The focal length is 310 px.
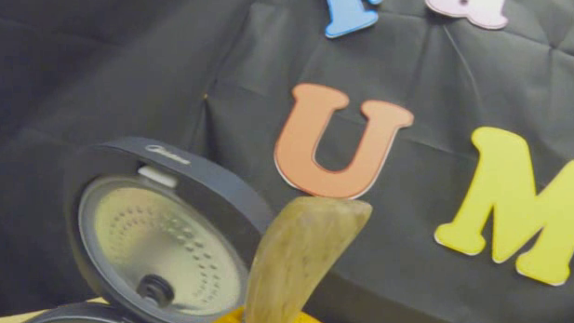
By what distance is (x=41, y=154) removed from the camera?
28.66 inches

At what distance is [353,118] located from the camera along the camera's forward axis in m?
0.736

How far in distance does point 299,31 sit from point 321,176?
51.8 centimetres

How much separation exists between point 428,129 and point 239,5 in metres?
0.709

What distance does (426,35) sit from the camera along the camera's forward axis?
26.79 inches

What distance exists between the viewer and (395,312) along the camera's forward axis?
568 mm

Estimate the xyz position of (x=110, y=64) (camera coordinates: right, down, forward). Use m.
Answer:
(-0.479, -0.324, 0.715)

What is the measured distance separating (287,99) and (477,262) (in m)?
0.657

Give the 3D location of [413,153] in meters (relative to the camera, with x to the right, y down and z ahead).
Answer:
(0.283, -0.028, 0.645)

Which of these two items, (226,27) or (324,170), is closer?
(324,170)

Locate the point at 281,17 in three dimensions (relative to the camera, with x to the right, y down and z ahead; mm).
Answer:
(-7, -532, 893)

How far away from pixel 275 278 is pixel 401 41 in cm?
80.8

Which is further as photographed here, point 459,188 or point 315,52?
point 315,52

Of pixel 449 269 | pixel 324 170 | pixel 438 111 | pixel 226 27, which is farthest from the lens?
pixel 226 27

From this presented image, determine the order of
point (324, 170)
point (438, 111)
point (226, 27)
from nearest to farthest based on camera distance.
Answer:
point (438, 111) → point (324, 170) → point (226, 27)

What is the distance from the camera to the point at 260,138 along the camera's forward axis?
2.728 feet

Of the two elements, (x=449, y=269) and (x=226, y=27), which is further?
(x=226, y=27)

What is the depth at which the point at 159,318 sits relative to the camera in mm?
234

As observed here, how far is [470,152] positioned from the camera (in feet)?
1.898

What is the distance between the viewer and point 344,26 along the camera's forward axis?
80.5cm

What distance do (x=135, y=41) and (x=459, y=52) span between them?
2.766ft

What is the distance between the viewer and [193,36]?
2.605 ft

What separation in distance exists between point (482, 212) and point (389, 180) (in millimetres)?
226
